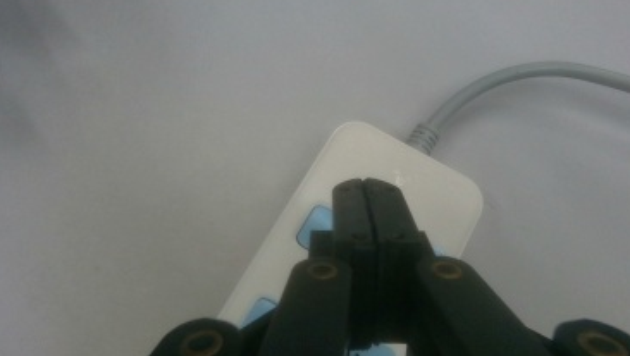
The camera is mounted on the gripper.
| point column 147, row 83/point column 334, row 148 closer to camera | point column 334, row 148 |
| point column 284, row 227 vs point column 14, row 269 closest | point column 284, row 227 |
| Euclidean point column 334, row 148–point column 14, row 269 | 16.1 cm |
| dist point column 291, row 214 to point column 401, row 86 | 9.6 cm |
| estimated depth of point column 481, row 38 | 20.6 cm |
